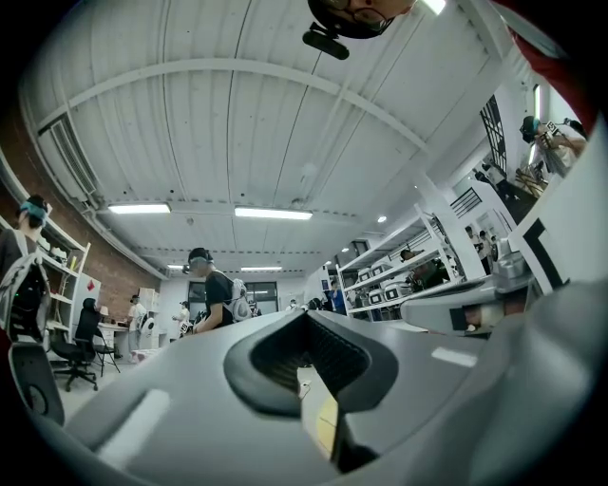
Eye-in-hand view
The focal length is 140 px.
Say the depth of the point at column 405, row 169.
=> 1.98 metres
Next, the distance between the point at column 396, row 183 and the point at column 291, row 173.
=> 1.86 metres
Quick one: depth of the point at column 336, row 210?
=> 2.84 metres
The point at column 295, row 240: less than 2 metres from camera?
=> No
